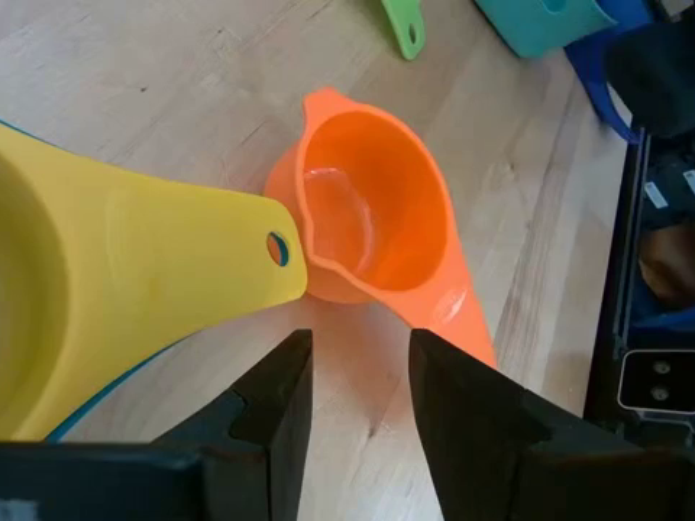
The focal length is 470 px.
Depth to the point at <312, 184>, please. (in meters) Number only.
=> 0.194
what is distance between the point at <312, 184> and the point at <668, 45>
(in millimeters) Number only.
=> 239
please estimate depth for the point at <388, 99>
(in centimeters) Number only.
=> 24.7
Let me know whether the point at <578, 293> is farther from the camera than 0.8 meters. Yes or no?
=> no
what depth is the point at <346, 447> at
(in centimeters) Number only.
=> 18.0
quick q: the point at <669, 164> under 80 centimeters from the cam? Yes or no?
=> yes
